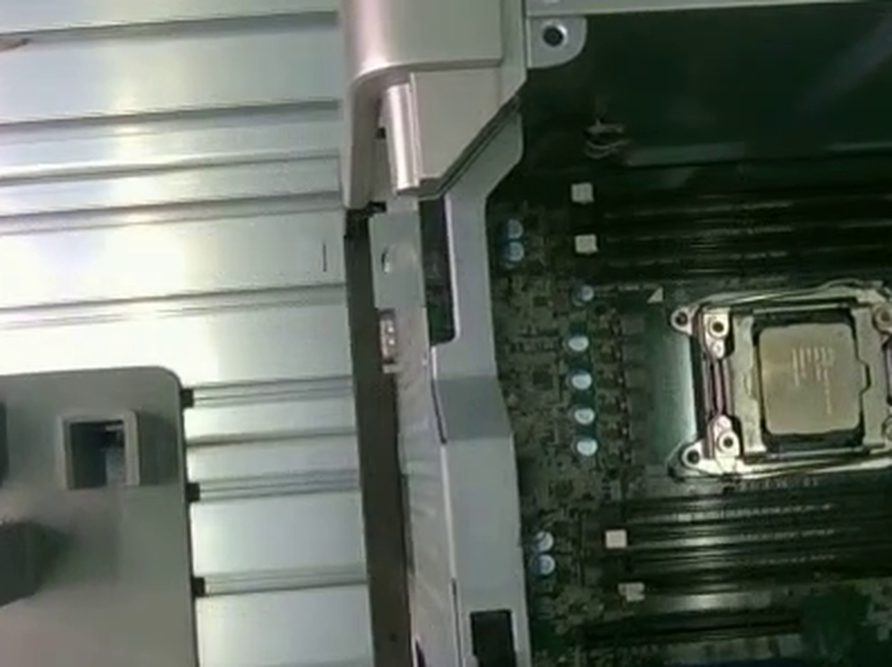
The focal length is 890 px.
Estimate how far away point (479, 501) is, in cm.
20.6
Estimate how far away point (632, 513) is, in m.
0.356
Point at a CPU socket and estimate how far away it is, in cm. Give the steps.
Pixel: (798, 364)
Edge pixels: (789, 291), (803, 473)
Size in the image = sqrt((803 - 789)^2 + (473 - 291)^2) = 183 px
Physical size ≈ 7.4 cm
Distance = focal length * physical size / size in the image = 890 * 7.4 / 183 = 36.0 cm
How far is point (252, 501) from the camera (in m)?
0.374
